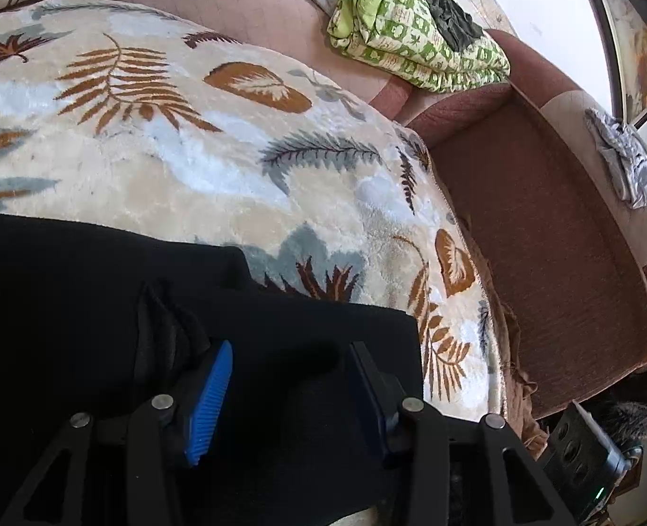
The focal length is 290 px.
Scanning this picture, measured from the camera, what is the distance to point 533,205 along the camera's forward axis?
20.40 inches

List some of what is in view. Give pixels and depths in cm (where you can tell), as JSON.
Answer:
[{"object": "leaf-patterned blanket", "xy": [190, 152], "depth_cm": 17.3}, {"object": "green patterned cloth", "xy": [412, 34]}, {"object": "black pants", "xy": [66, 304], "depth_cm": 8.1}]

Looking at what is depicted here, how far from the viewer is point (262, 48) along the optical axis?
15.90 inches

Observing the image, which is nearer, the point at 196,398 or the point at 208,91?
the point at 196,398

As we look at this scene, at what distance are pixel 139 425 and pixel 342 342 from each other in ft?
0.34

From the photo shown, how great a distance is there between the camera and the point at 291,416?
0.11 meters

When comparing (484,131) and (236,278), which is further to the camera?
(484,131)

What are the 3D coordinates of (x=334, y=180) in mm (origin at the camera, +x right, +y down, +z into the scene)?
(12, -83, 289)

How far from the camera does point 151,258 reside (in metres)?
0.12

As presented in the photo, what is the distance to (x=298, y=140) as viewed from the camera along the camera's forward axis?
0.932 ft

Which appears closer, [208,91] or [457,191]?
[208,91]

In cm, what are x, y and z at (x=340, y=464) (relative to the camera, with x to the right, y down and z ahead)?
(1.2, 10.2, 12.2)

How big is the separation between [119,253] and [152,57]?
0.23 metres

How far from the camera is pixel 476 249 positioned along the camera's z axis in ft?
1.85

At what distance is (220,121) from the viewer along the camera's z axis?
0.699 feet

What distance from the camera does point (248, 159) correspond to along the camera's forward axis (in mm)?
213

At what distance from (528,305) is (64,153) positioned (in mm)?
693
